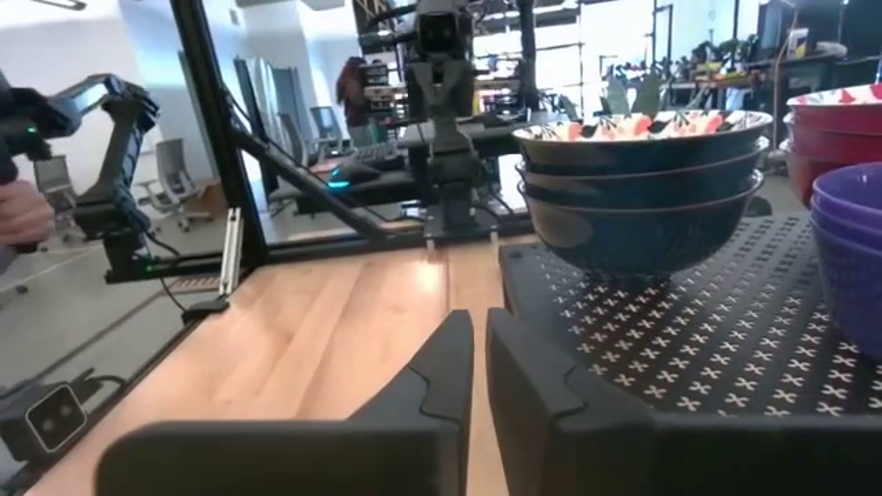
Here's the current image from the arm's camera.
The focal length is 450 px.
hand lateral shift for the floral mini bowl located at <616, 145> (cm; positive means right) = +6.8
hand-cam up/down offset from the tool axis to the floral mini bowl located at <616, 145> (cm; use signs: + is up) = +3.0
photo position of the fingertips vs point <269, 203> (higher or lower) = lower
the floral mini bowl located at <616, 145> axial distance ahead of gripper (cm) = 10.4
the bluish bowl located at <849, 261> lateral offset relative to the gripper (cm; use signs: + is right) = +14.0
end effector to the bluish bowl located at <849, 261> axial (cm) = 5.5
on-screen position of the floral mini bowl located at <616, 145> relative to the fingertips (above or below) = above
